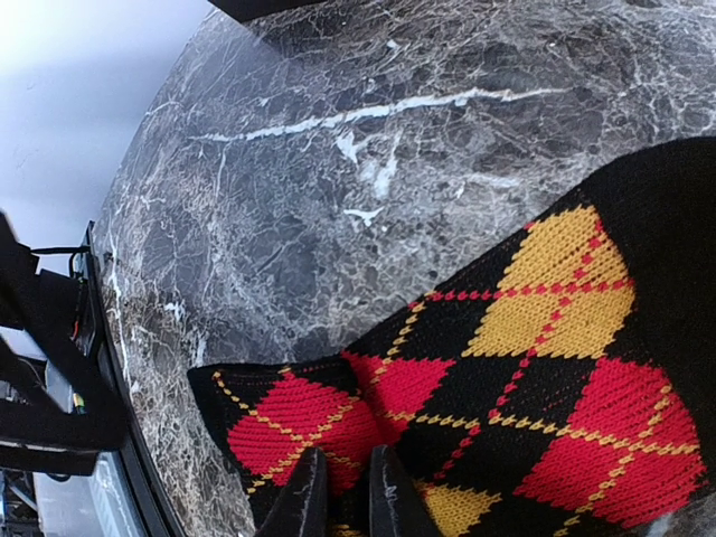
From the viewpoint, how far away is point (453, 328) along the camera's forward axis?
92 millimetres

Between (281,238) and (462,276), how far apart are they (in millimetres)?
91

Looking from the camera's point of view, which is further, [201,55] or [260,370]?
[201,55]

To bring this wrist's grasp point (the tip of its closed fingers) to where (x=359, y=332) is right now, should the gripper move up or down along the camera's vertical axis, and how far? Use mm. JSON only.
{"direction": "up", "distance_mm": 31}

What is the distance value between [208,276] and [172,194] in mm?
115

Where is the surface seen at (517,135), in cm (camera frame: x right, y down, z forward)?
(5.2, -4.0, 10.4)

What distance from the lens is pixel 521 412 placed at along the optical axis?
76mm

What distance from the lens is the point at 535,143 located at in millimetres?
99

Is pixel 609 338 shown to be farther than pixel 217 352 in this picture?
No

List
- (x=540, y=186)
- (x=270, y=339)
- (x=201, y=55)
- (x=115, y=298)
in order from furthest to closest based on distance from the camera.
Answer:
(x=201, y=55)
(x=115, y=298)
(x=270, y=339)
(x=540, y=186)

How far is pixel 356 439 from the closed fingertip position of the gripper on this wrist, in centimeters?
0.8

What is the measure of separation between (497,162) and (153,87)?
0.578 metres

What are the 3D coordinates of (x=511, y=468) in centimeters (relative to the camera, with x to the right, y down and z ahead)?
(3.7, 4.5, 7.3)

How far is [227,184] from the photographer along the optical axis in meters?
0.212

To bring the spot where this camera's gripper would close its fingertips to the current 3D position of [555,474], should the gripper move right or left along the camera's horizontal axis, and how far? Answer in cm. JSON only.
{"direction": "right", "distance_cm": 4.5}

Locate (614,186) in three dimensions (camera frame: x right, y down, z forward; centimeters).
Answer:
(5.7, -1.8, 6.7)

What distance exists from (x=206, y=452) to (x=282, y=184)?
5.16 inches

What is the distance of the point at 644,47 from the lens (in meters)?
0.080

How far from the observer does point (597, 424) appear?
0.064m

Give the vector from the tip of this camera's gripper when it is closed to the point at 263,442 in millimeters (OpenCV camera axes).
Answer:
(-24, -4, 3)

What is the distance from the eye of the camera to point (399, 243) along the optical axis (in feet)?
0.398

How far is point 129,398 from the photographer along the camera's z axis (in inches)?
9.08

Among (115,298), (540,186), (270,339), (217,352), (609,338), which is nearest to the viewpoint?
(609,338)

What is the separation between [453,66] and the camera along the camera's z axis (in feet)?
0.419

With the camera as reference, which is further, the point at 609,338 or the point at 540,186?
the point at 540,186

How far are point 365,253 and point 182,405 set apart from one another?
0.425 ft

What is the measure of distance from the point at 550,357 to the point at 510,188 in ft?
0.164
